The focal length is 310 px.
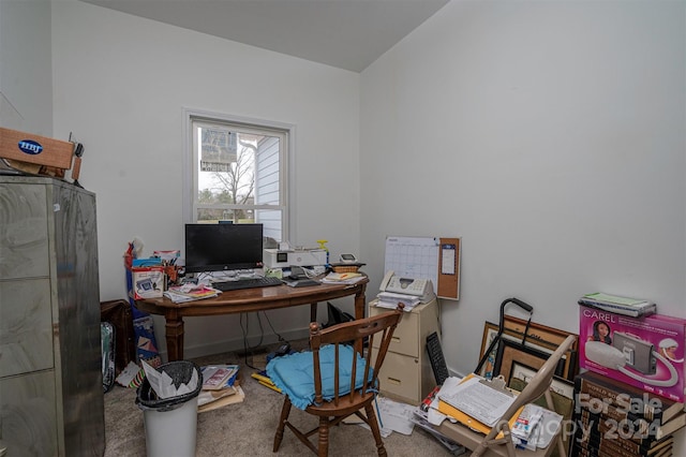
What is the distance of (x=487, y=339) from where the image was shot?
6.71 ft

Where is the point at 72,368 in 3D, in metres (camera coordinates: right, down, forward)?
(-1.03, 0.53, 1.19)

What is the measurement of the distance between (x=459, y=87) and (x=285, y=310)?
2498 mm

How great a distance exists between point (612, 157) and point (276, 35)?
105 inches

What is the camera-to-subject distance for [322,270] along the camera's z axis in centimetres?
270

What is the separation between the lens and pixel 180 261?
8.74 feet

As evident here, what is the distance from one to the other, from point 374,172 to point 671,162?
222 cm

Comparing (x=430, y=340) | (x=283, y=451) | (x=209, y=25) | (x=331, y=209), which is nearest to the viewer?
(x=283, y=451)

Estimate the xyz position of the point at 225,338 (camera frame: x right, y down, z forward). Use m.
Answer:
(-1.08, 1.01, 2.88)

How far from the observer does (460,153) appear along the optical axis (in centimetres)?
229

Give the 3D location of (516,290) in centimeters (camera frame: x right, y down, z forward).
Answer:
(107, 38, 194)

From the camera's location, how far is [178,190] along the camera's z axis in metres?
2.68

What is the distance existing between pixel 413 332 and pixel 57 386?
1760mm

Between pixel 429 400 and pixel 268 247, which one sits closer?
pixel 429 400

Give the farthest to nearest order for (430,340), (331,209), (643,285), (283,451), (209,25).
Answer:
(331,209) > (209,25) > (430,340) > (283,451) > (643,285)

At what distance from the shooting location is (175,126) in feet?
8.73

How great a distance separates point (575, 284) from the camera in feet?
5.41

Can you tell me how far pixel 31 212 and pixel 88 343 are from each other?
2.29 feet

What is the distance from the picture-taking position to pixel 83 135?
2361mm

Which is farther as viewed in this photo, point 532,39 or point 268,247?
point 268,247

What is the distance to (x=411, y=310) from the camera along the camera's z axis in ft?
6.82

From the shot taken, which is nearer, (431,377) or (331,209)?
(431,377)

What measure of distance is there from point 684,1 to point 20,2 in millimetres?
3286
